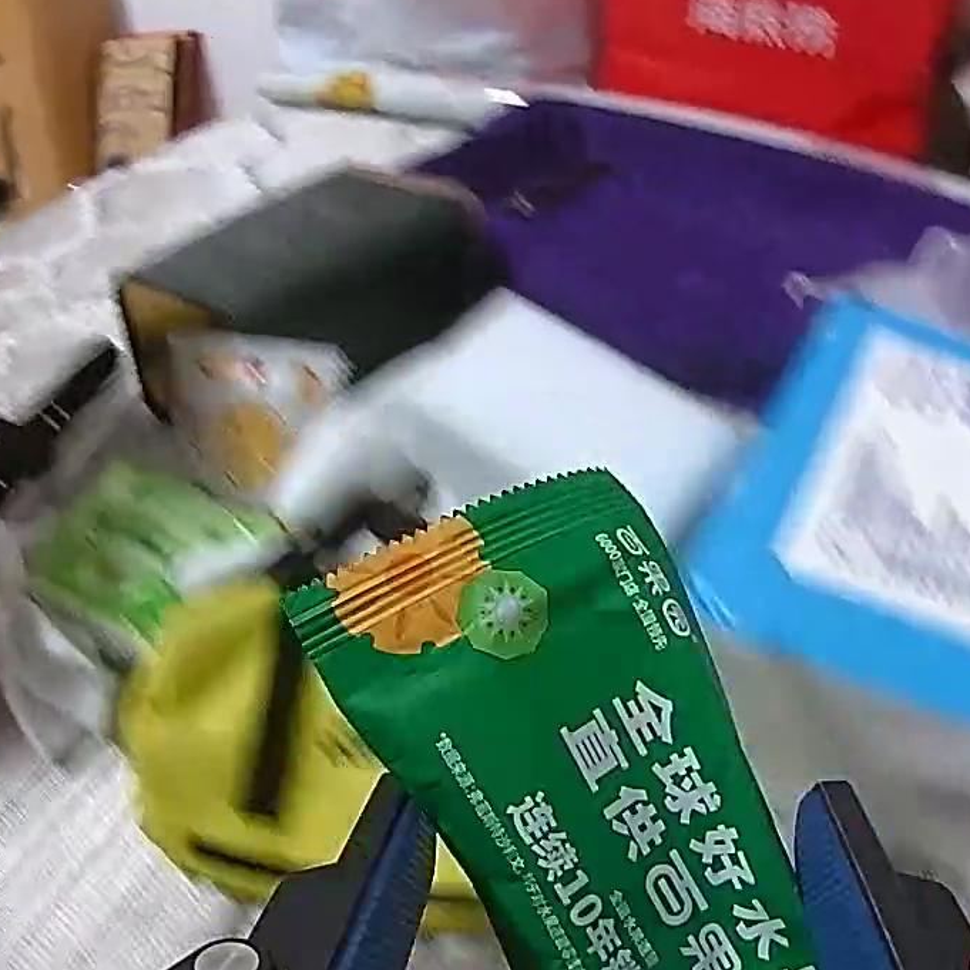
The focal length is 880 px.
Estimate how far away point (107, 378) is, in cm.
29.2
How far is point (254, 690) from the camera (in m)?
0.187
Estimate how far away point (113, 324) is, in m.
0.354
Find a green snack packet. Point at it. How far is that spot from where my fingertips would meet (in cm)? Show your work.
Where the fingertips would meet: pixel (624, 817), depth ≈ 12.9 cm
Green snack packet: pixel (598, 788), depth ≈ 11.2 cm
Forward = object depth - fingertip depth = 11.2 - 12.9 = -1.7 cm
Right of the fingertips ≈ -0.3 cm
Down from the fingertips ≈ -0.9 cm
Straight-line distance = √(forward² + right² + down²) = √((-1.7)² + (-0.3)² + (-0.9)²) = 1.9 cm
